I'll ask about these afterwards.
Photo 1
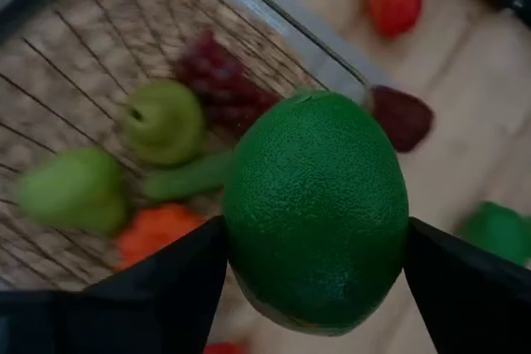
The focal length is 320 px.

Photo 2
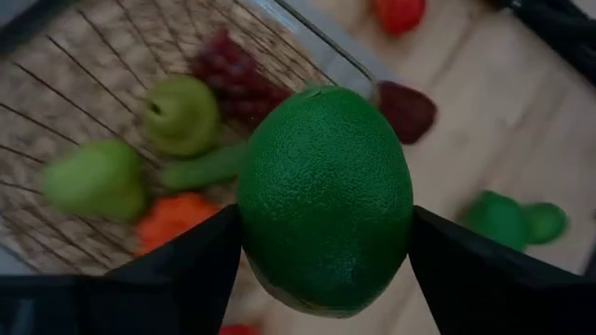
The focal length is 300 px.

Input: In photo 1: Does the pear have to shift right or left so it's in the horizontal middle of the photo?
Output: Right
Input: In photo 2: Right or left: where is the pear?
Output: Left
